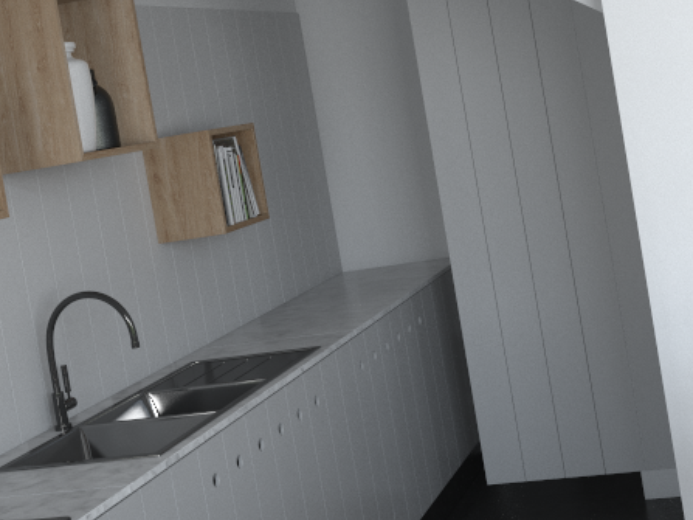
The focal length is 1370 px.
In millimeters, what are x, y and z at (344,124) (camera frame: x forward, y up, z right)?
(6169, 610, -7)

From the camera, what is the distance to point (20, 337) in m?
3.74

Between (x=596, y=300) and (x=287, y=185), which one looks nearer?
(x=596, y=300)

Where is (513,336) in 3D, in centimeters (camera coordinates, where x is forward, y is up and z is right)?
(519, -29, 64)

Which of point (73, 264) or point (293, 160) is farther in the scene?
point (293, 160)

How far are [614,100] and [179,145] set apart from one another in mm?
1600

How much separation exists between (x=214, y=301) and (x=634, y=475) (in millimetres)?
1831

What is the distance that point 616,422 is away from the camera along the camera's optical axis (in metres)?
5.12

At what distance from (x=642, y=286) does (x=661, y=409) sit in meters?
0.46

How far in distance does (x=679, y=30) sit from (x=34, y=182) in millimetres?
1843

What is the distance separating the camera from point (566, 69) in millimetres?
4968

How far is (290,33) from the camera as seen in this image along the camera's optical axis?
602 centimetres

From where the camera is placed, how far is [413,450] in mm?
5025

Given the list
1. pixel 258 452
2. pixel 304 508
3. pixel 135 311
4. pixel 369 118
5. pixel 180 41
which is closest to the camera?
pixel 258 452

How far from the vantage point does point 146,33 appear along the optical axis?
4.67 m

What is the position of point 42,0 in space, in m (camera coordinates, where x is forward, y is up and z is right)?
(3.54, 0.67, -0.79)

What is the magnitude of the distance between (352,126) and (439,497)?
1766mm

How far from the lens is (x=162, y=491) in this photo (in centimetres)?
318

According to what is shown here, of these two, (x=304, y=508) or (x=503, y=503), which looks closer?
(x=304, y=508)

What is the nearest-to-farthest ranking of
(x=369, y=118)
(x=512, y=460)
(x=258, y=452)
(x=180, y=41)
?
(x=258, y=452)
(x=180, y=41)
(x=512, y=460)
(x=369, y=118)

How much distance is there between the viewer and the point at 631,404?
5.09m

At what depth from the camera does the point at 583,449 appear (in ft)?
17.0

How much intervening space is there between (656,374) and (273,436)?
1815mm
